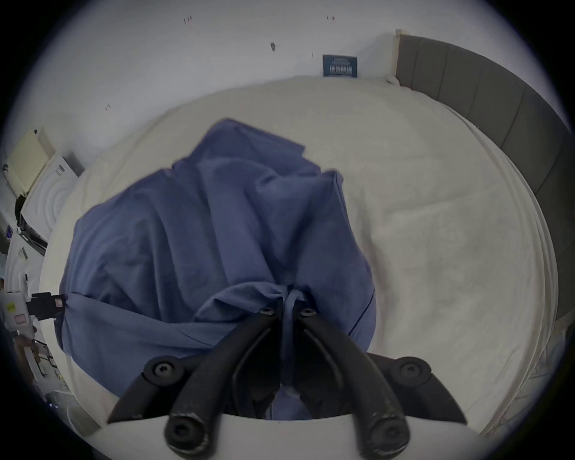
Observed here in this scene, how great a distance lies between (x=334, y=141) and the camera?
212 mm

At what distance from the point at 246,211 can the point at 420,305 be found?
0.168 metres

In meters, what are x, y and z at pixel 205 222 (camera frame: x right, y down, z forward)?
(-0.080, -0.007, 0.154)

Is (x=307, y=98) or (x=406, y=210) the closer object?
(x=406, y=210)

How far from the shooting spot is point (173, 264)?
5.41 inches

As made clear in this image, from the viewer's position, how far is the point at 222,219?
0.445ft

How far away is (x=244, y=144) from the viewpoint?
0.185 meters

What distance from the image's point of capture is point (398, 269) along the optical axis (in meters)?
0.121

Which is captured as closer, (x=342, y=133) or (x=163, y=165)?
(x=342, y=133)

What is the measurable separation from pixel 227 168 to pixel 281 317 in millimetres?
142

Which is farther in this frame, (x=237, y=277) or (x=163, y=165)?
(x=163, y=165)

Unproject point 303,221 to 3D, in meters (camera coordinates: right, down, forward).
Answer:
(0.012, -0.007, 0.130)

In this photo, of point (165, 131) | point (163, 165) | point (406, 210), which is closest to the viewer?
point (406, 210)

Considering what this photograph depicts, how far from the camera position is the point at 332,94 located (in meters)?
0.340

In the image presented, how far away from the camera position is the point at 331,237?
0.114 m

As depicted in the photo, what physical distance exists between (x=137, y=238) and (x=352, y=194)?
24.8 cm

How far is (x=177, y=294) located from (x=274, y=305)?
9.6 centimetres

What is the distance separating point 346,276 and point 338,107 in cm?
33.9

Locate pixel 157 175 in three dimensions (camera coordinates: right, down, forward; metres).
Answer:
(-0.189, -0.079, 0.192)

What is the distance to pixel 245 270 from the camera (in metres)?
0.120

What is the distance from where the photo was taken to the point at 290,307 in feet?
0.334

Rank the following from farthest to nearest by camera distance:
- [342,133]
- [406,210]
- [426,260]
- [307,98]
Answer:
[307,98] > [342,133] > [406,210] > [426,260]

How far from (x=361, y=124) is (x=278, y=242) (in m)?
0.253
